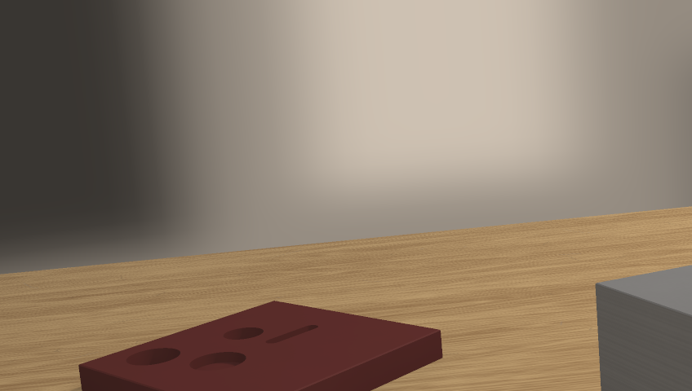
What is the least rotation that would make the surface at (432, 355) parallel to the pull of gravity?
0°
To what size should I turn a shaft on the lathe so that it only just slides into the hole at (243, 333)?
19 millimeters
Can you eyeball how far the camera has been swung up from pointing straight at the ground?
82°
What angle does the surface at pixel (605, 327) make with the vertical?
0°
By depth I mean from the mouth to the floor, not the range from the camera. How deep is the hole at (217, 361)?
5 millimeters
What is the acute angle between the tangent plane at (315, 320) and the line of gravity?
90°
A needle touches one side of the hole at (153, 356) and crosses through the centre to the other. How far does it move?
24 millimeters
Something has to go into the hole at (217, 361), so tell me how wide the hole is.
24 millimeters
